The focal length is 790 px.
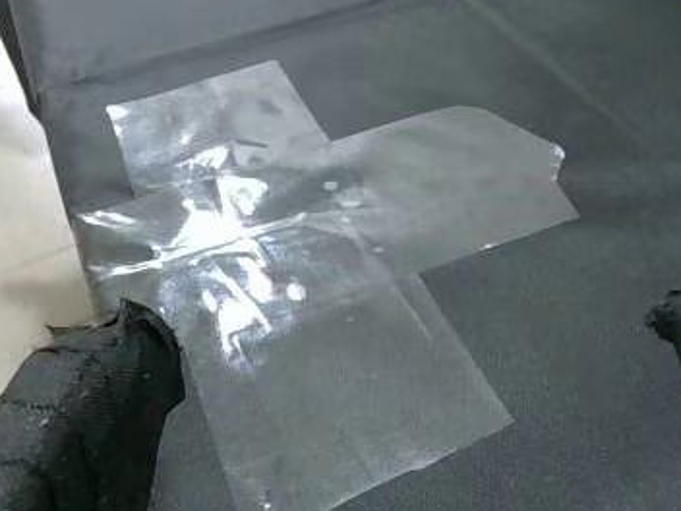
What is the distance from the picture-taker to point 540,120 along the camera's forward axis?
0.241 meters

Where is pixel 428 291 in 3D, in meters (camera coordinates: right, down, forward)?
(0.022, 0.009, 0.199)

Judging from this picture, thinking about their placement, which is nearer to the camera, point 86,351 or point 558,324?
point 86,351

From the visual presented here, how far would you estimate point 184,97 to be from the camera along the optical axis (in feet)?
0.867

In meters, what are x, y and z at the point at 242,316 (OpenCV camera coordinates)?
(-0.024, 0.015, 0.198)

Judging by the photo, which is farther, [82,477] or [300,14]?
[300,14]

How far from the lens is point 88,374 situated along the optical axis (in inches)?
3.20

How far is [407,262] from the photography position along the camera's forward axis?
0.206m

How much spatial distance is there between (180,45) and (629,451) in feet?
0.679

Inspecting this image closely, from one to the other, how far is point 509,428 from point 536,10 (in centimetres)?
17.5

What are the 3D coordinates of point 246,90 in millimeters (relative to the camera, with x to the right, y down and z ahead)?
(-31, -55, 264)

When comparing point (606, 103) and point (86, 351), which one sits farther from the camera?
point (606, 103)

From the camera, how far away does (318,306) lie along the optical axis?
19.8cm

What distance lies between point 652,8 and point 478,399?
180 mm

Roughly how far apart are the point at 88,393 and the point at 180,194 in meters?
0.157

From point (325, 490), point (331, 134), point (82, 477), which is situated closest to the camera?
point (82, 477)

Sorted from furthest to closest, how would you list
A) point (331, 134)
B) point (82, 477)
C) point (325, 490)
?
point (331, 134)
point (325, 490)
point (82, 477)

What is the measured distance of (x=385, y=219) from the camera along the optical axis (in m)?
0.217

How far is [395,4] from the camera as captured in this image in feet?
0.968

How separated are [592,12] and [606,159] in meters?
0.082

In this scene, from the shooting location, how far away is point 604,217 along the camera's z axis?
0.211 m

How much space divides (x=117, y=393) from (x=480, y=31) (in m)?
0.229

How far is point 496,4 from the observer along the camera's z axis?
11.41 inches
